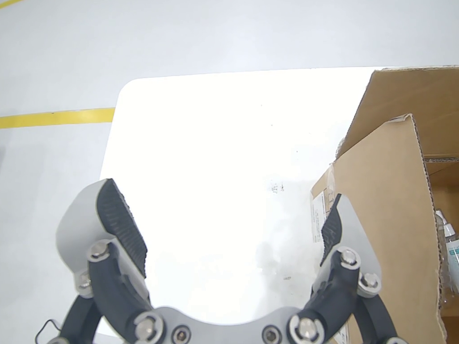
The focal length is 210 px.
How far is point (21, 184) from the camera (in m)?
1.310
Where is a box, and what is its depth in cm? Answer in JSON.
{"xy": [431, 138], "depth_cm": 21.8}
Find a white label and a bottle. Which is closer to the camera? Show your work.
White label: pixel (317, 213), depth ≈ 40.0 cm
Bottle: pixel (446, 287), depth ≈ 31.6 cm
Comparison: 31.6 < 40.0
Closer to the camera: bottle
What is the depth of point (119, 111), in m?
0.532
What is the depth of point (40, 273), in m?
1.144
